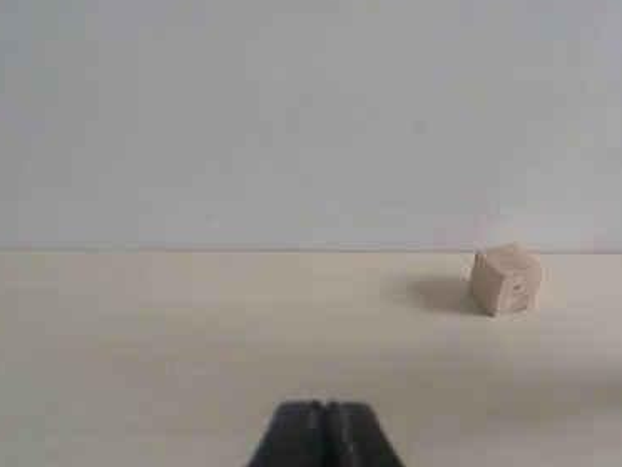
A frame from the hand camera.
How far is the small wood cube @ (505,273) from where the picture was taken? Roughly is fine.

About 65 cm from the camera.

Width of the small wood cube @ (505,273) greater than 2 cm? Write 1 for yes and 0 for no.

1

